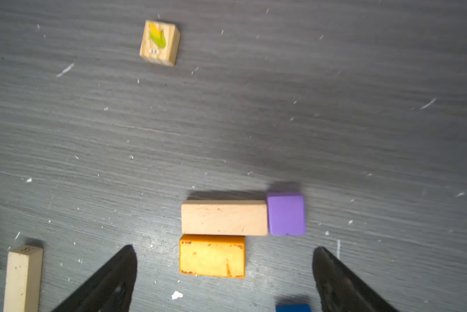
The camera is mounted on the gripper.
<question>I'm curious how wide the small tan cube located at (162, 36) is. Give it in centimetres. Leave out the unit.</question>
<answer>3.2</answer>
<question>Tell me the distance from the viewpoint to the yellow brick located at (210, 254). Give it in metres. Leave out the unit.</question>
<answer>0.169</answer>
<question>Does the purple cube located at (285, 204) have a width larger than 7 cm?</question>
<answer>No.</answer>
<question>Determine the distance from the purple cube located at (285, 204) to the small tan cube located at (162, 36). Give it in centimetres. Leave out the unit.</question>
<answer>17.6</answer>
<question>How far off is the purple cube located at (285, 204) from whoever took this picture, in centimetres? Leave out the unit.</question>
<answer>16.1</answer>
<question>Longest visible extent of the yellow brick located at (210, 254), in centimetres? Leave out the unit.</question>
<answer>5.7</answer>
